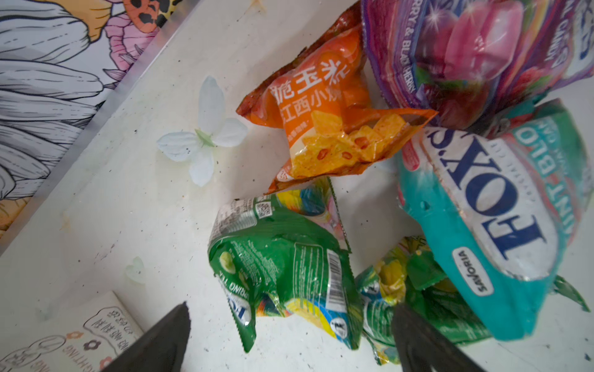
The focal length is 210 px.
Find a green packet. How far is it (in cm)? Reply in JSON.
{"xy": [282, 267], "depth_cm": 15.7}
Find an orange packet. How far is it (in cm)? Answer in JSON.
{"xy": [320, 115], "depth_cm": 13.1}
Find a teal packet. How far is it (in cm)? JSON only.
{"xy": [481, 219], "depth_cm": 10.8}
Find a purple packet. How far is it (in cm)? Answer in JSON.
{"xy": [466, 48], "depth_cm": 11.7}
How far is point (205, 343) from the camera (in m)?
0.252
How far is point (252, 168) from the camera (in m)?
0.228
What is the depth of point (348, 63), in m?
0.146
